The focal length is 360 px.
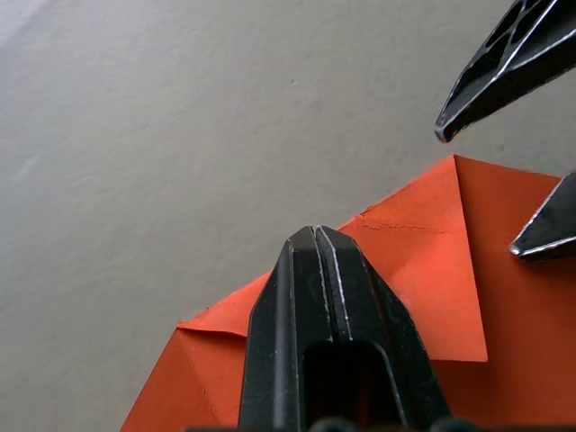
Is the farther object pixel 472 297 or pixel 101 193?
pixel 101 193

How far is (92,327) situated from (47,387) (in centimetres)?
1.7

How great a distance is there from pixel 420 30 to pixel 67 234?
0.526 ft

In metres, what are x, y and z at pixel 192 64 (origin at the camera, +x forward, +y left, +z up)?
(0.147, 0.040, 0.063)

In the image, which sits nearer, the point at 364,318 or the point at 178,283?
the point at 364,318

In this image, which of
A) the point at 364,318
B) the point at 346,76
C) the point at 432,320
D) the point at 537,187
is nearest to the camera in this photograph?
the point at 364,318

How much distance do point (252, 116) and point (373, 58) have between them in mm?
58

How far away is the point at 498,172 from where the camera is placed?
11.4 cm

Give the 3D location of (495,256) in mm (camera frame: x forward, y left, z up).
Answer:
(99, -58, -12)

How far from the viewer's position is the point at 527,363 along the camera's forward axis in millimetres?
84

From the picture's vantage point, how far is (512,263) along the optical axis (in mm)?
98

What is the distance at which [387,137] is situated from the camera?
4.94 inches

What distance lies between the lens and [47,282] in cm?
10.3

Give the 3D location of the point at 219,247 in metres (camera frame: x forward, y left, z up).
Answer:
(0.107, 0.021, -0.010)

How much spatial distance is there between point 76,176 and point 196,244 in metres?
0.052

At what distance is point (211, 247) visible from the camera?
10.7 centimetres

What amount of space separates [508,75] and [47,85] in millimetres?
161

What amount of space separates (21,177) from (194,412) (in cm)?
10.0

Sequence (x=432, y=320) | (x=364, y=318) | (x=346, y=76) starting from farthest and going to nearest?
(x=346, y=76)
(x=432, y=320)
(x=364, y=318)

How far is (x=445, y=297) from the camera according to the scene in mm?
91

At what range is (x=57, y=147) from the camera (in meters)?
0.126

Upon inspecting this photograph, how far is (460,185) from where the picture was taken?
0.111 metres
